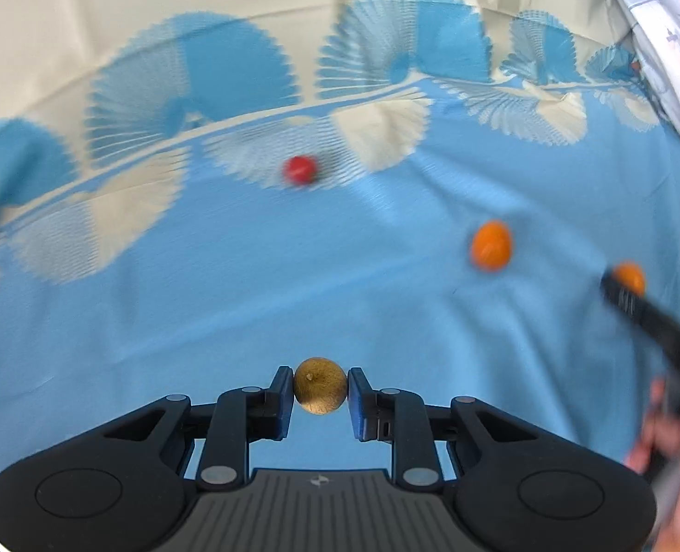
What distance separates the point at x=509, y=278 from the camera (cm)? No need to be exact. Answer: 26 cm
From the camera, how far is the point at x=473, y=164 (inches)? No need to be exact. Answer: 13 in
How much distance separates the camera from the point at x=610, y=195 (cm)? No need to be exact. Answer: 31 cm
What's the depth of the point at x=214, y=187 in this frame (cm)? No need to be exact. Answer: 34 cm
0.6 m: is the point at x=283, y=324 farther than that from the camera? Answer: no
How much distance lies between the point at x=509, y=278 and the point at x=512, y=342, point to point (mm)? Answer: 57 mm
